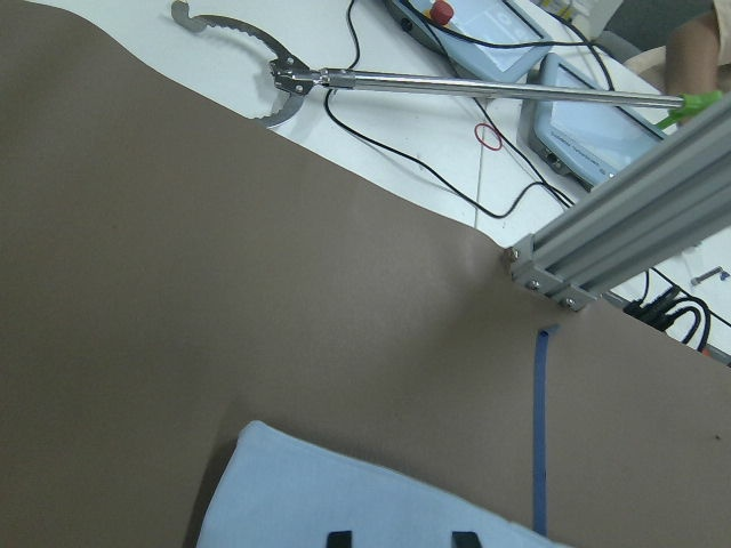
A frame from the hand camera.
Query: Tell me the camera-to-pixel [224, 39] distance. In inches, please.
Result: Looks like 20.6 inches.
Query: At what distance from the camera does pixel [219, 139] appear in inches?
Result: I'd say 12.9 inches.
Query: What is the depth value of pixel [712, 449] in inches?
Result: The depth is 16.2 inches.
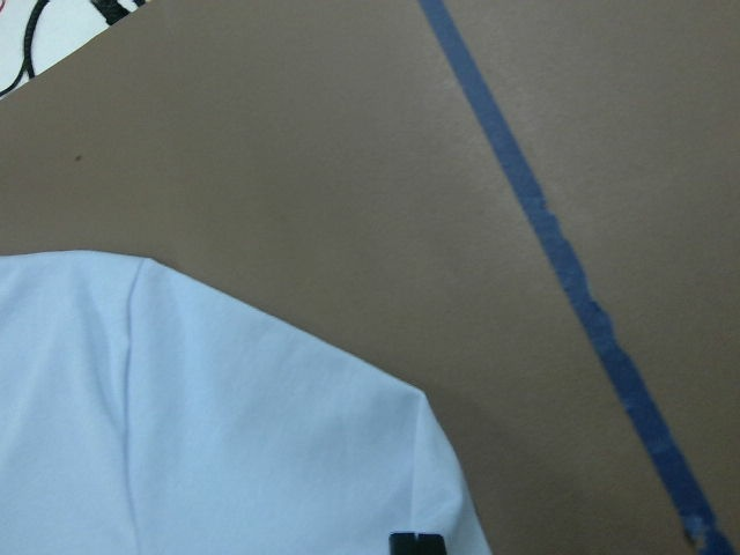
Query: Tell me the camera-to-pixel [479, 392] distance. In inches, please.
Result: Looks like 8.1 inches.
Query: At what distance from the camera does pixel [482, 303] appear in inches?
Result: I'd say 8.5 inches.
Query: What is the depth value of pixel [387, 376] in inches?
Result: The depth is 8.7 inches.
